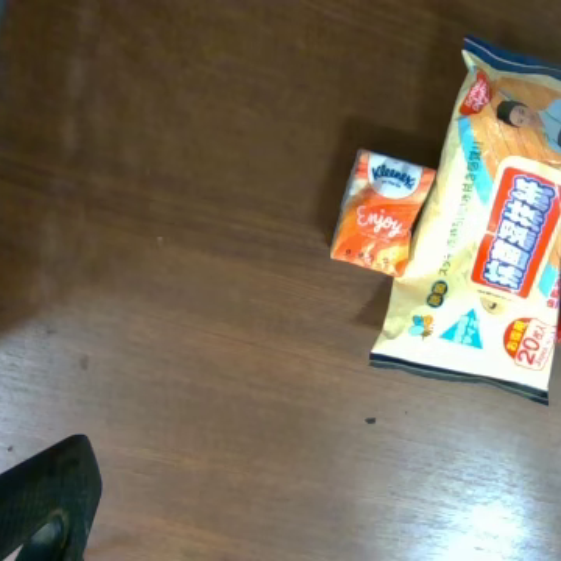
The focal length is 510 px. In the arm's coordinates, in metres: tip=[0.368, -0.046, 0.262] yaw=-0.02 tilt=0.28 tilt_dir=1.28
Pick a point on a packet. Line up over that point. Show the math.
Packet: at (547, 127)
Going straight down, the gripper lands at: (320, 258)
Error right in the image ≈ 0.144 m
Error up in the image ≈ 0.091 m
Image right, in the arm's axes = (cos(yaw), sin(yaw)) = (cos(-0.02), sin(-0.02)) = (1.000, -0.020)
Image up, in the arm's axes = (-sin(yaw), cos(yaw)) = (0.020, 1.000)
Move = error right × image right + error up × image up = 0.144 × (1.000, -0.020) + 0.091 × (0.020, 1.000) = (0.146, 0.088) m
New position = tip + move = (0.368, -0.046) + (0.146, 0.088) = (0.514, 0.042) m
Distance to move = √(0.146² + 0.088²) = 0.170 m
Lined up before moving (within 0.02 m)? 0.170 ≥ 0.02, so no
